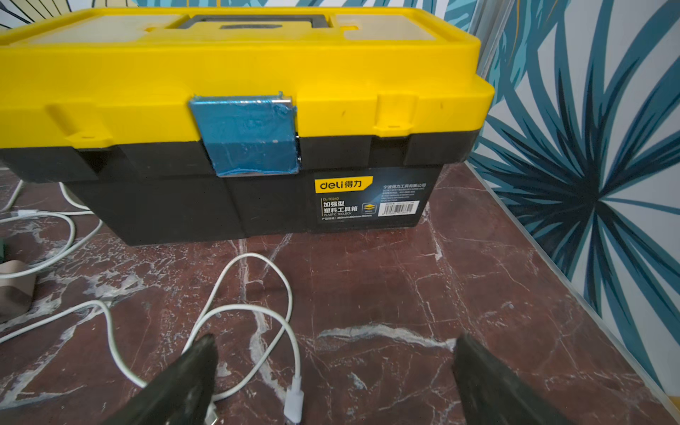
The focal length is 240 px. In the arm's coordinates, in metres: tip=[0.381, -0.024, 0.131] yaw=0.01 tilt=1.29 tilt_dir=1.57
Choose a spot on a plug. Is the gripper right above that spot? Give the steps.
Plug: at (294, 393)
Where the gripper would land: (332, 409)
Error right in the image ≈ -0.026 m
Error up in the image ≈ 0.005 m
Image right, in the arm's axes = (cos(yaw), sin(yaw)) = (cos(0.01), sin(0.01)) = (1.000, 0.010)
Image up, in the arm's axes = (-sin(yaw), cos(yaw)) = (-0.010, 1.000)
Move = error right × image right + error up × image up = -0.026 × (1.000, 0.010) + 0.005 × (-0.010, 1.000) = (-0.026, 0.005) m
New position = tip + move = (0.381, -0.024) + (-0.026, 0.005) = (0.355, -0.019) m
Distance to move = √((-0.026)² + 0.005²) = 0.026 m
Lined up (within 0.02 m)? 0.026 ≥ 0.02, so no
